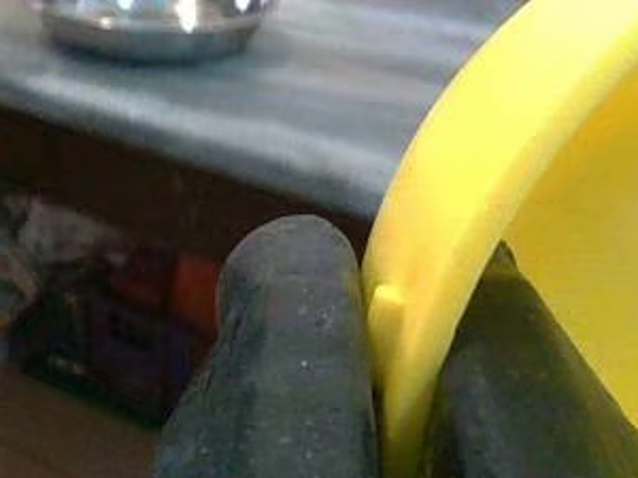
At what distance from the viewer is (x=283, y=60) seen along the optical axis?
543 mm

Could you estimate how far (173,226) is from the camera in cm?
48.5

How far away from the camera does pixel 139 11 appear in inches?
22.79

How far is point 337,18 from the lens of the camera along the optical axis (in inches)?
25.34

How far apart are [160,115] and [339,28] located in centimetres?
21.7

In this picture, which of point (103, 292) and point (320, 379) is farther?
point (103, 292)

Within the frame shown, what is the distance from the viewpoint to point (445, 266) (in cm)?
6.6

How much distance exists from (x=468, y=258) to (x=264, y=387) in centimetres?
1.8

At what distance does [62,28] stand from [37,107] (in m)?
0.059

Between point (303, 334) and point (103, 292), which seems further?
point (103, 292)

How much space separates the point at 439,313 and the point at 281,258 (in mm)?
18

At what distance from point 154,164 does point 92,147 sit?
0.141ft

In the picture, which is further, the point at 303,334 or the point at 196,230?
the point at 196,230

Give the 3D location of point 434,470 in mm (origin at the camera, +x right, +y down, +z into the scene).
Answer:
(8, 16, 63)

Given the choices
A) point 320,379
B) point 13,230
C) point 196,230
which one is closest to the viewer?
point 320,379

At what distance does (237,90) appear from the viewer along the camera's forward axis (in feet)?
1.594

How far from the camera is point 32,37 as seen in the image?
1.750 feet

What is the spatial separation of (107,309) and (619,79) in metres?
1.218

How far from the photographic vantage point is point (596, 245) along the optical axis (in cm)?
12.0

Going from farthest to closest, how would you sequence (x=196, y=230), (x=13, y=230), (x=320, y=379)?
1. (x=13, y=230)
2. (x=196, y=230)
3. (x=320, y=379)

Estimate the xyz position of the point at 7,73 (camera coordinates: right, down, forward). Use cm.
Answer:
(-17.7, -9.4, 47.9)

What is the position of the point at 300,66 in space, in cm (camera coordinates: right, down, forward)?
(-1.1, -10.8, 53.4)

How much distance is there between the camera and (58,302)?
1.270 meters
